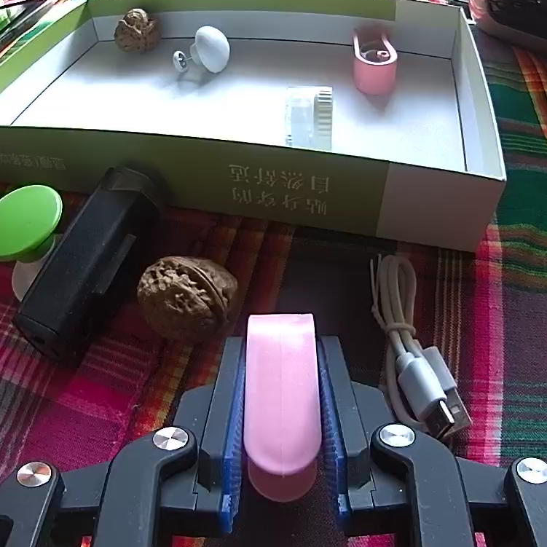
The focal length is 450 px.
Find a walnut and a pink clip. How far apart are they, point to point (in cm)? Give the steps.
Walnut: pixel (186, 296), depth ≈ 11.8 cm
Pink clip: pixel (282, 392), depth ≈ 10.2 cm
Difference across the image ≈ 3.3 cm
Depth difference = 11.8 - 10.2 = 1.6 cm
Distance = √(difference across the image² + depth difference²) = √(3.3² + 1.6²) = 3.7 cm
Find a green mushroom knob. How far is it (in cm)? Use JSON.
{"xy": [20, 223], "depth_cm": 13.1}
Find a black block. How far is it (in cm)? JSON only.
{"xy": [91, 266], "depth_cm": 12.5}
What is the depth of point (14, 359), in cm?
13.1
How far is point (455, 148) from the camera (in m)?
0.183
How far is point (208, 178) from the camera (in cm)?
15.0
